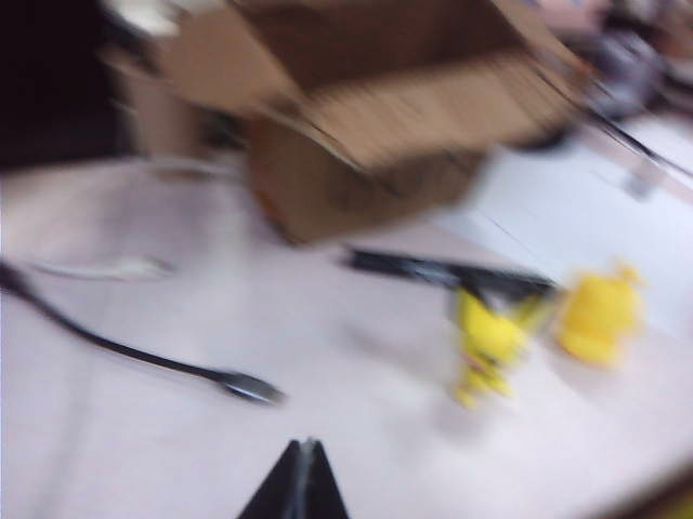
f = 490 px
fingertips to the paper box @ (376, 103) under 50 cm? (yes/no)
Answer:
yes
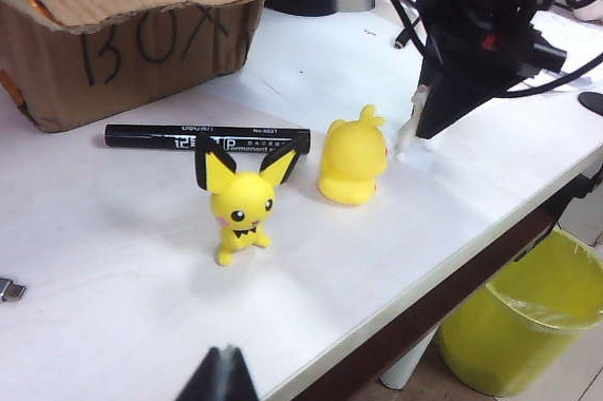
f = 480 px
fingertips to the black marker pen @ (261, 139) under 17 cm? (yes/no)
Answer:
no
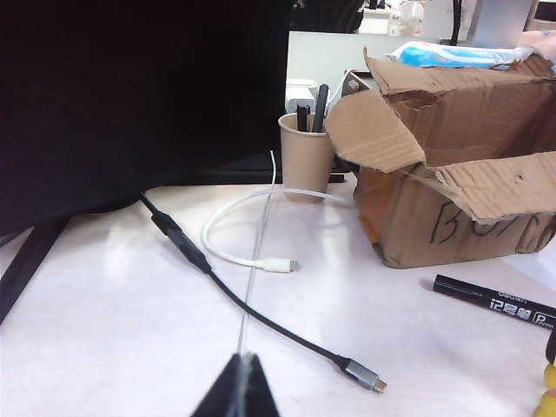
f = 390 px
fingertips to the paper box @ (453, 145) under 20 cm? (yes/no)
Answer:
no
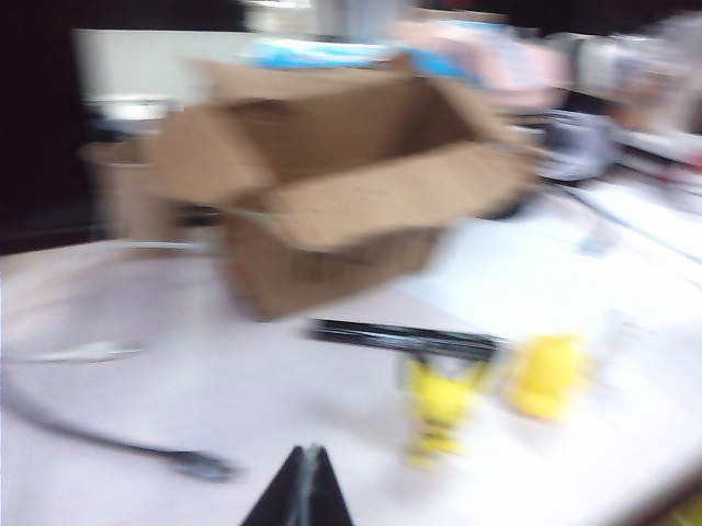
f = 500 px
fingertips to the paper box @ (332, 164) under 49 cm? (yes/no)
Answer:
yes
